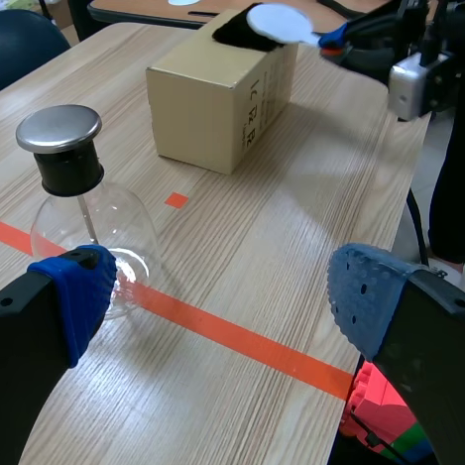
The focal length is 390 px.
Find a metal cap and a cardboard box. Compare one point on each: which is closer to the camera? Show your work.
Metal cap: pixel (57, 129), depth: about 22.1 cm
Cardboard box: pixel (218, 94), depth: about 36.3 cm
Compare the depths: 22.1 < 36.3
Answer: metal cap
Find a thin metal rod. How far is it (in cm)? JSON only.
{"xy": [81, 198], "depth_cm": 24.8}
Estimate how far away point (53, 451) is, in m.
0.25
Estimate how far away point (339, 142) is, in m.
0.44
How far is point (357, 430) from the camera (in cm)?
25.4
